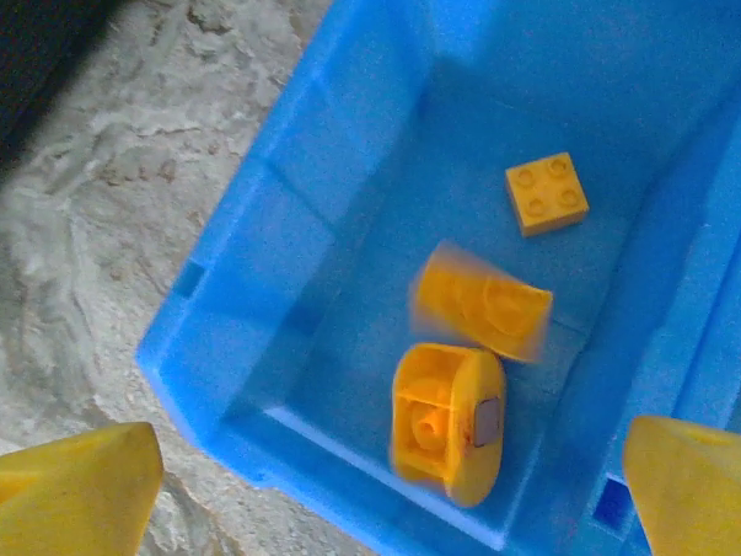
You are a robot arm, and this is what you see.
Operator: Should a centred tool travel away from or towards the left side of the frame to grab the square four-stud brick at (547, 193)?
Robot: away from
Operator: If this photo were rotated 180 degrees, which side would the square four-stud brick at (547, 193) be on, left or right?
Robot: left
